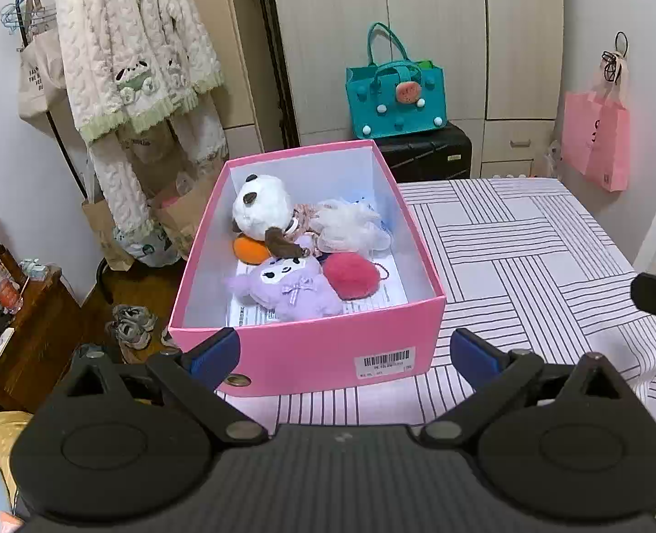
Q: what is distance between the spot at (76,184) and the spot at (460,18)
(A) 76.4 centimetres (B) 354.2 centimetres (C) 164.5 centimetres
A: C
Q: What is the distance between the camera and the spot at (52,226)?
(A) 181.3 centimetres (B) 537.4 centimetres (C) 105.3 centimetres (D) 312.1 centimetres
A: C
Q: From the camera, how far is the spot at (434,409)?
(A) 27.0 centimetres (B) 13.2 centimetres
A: A
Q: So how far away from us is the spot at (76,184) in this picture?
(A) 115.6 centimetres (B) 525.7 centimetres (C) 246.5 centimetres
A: A
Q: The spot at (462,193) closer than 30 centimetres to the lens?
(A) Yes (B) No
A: B
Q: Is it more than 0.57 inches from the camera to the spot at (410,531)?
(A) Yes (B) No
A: A
